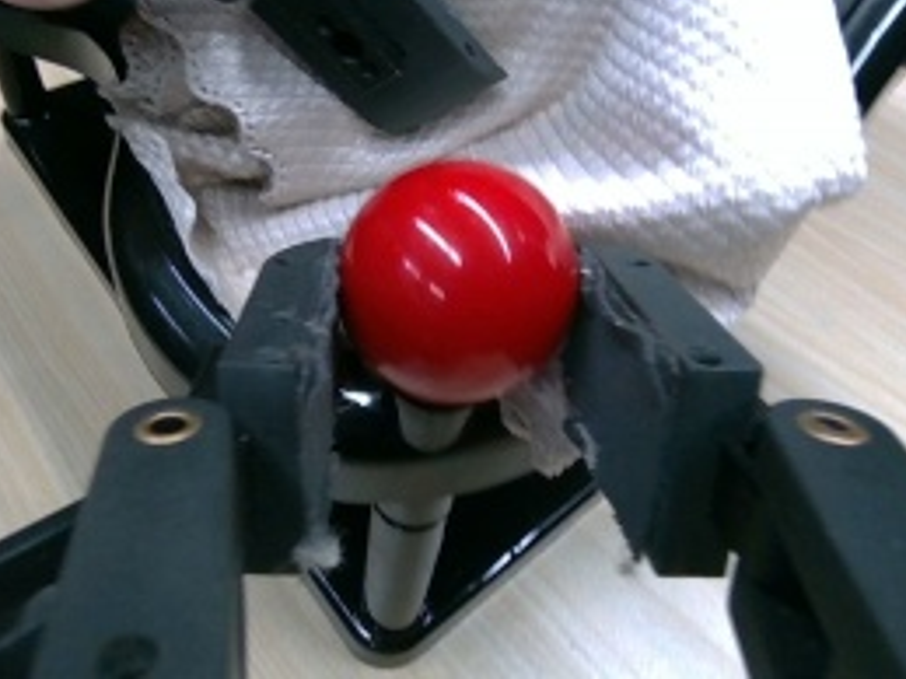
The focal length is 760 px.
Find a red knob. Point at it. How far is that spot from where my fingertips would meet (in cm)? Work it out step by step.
Where the fingertips would meet: at (450, 302), depth ≈ 11.2 cm
Red knob: at (456, 274), depth ≈ 8.1 cm
Ahead = object depth − fingertip depth = 8.1 − 11.2 = -3.1 cm
Right of the fingertips ≈ -0.2 cm
Down from the fingertips ≈ -0.5 cm
Distance = √(ahead² + right² + down²) = √((-3.1)² + (-0.2)² + (-0.5)²) = 3.1 cm
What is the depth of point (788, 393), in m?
0.260
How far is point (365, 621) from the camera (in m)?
0.193
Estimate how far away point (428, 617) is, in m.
0.194
